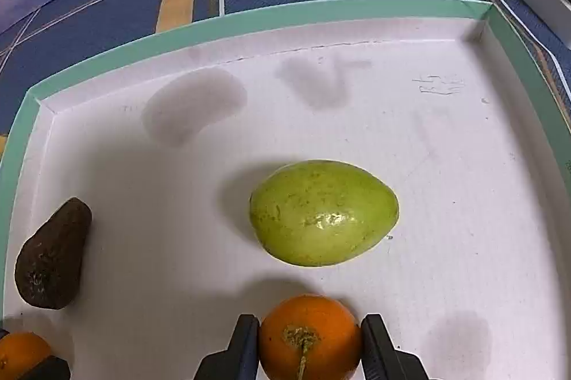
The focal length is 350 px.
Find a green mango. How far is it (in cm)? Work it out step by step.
Pixel: (315, 214)
Edges: (249, 213), (398, 213)
Span in pixels = 398 - 249 = 149 px
Real span: about 5.2 cm
Depth = focal length * real span / span in pixels = 350 * 5.2 / 149 = 12.2 cm
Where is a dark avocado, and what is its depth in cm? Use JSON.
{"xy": [47, 268], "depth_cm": 12.5}
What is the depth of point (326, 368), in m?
0.10
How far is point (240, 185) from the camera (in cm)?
15.5
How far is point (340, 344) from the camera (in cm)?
10.7
